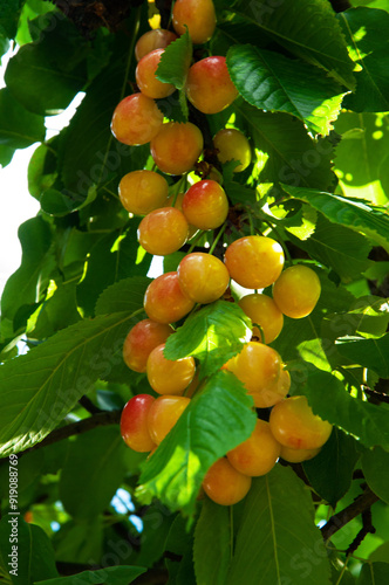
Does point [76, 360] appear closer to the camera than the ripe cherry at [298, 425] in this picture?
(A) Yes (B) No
(B) No
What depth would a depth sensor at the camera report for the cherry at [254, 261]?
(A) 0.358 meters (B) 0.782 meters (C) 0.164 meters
(A) 0.358 meters
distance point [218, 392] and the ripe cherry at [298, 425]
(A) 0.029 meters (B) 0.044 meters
(B) 0.044 meters
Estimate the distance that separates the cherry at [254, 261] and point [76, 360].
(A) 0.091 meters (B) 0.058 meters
(A) 0.091 meters
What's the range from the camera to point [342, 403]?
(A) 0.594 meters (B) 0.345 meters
(B) 0.345 meters
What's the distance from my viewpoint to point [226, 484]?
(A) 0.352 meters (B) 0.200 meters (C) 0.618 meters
(A) 0.352 meters
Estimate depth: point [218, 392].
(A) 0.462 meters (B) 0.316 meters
(B) 0.316 meters
